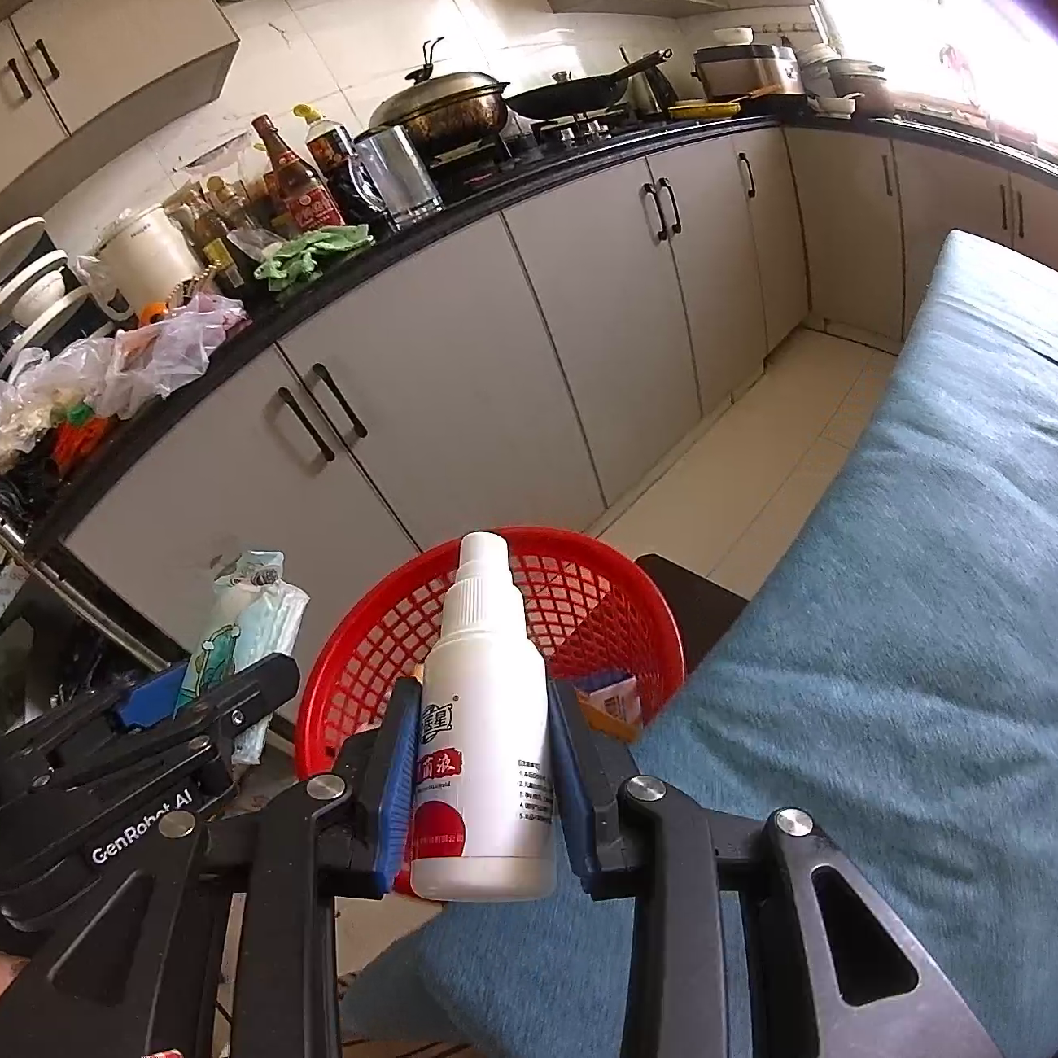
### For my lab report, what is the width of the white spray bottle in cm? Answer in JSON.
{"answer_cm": 2.7}

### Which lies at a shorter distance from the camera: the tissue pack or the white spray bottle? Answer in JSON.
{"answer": "white spray bottle"}

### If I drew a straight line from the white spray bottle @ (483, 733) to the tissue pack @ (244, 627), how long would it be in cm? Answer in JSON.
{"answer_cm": 12.1}

